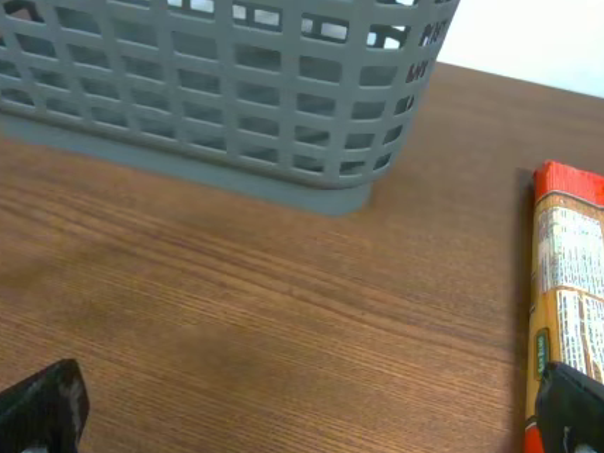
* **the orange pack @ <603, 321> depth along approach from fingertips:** 137 millimeters
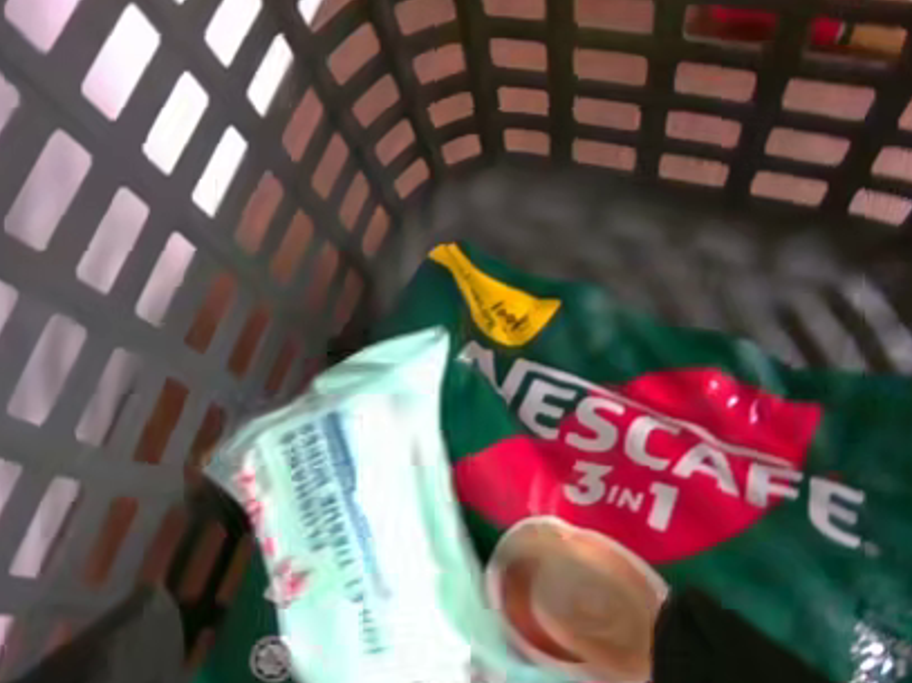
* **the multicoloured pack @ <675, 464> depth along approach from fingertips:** 108 millimeters
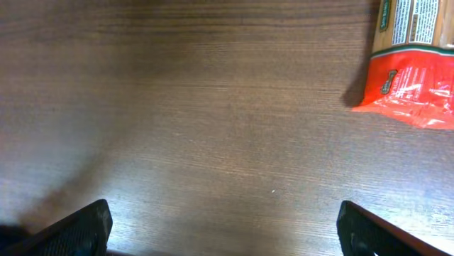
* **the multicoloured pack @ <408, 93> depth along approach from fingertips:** 133 millimeters
